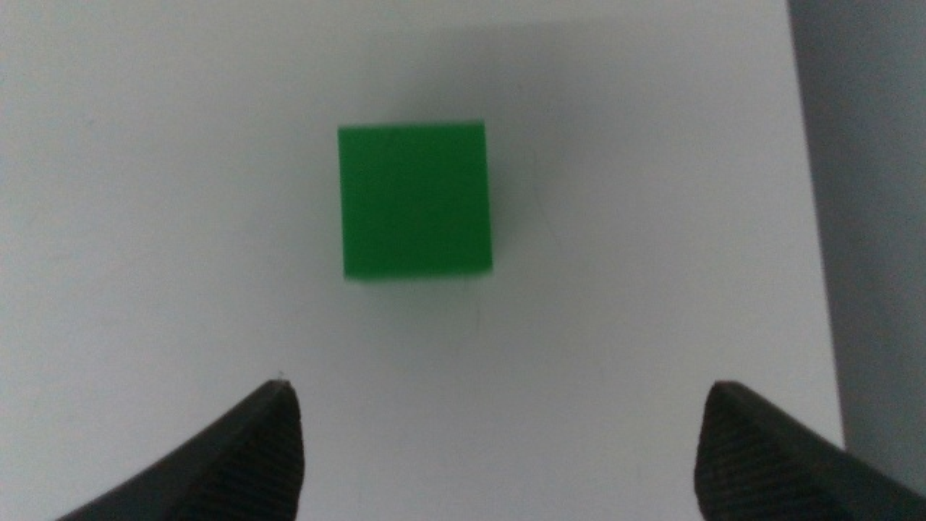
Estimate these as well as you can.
Along the tool axis, the green cube located at x=413, y=165 sits beyond the tool tip by 12 centimeters.
In the gripper's camera frame, the direction toward the green cube located at x=413, y=165 is up.
